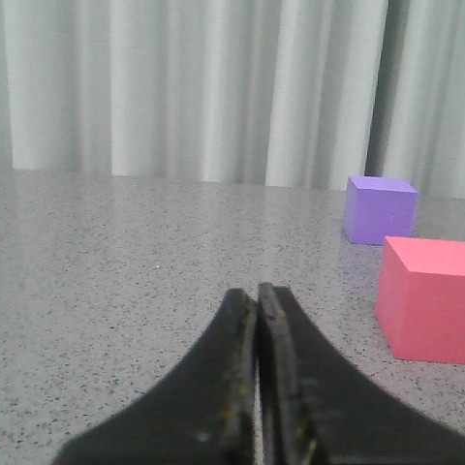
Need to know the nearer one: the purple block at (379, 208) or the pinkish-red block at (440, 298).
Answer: pinkish-red block
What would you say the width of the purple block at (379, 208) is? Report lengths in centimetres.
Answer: 7.6
